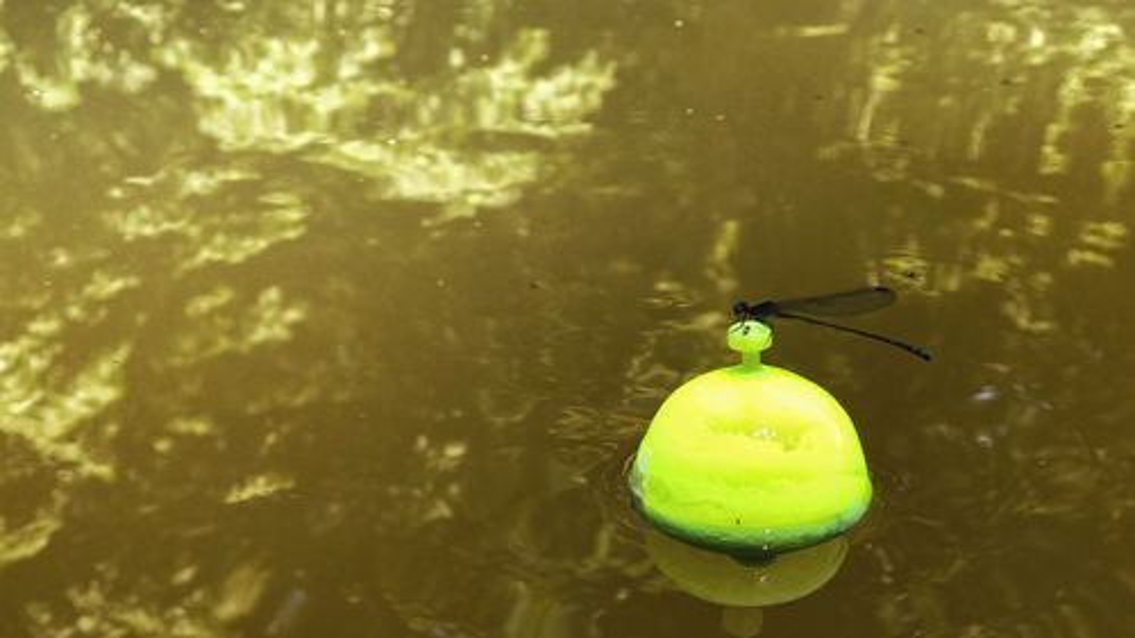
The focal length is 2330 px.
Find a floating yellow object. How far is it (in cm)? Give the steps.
Position in the image: (752, 459)
Opposite edges: (639, 448), (866, 468)
Size in pixels = sqrt((866 - 639)^2 + (468 - 448)^2) = 228 px
Physical size ≈ 4.1 cm
Distance = focal length * physical size / size in pixels = 2330 * 4.1 / 228 = 41.9 cm
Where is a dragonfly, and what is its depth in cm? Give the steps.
Position in the image: (829, 312)
Opposite edges: (734, 305), (931, 355)
Size in pixels = sqrt((931 - 734)^2 + (355 - 305)^2) = 203 px
Physical size ≈ 4.0 cm
Distance = focal length * physical size / size in pixels = 2330 * 4.0 / 203 = 45.9 cm
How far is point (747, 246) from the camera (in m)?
0.53
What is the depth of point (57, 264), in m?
0.53
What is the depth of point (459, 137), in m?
0.60
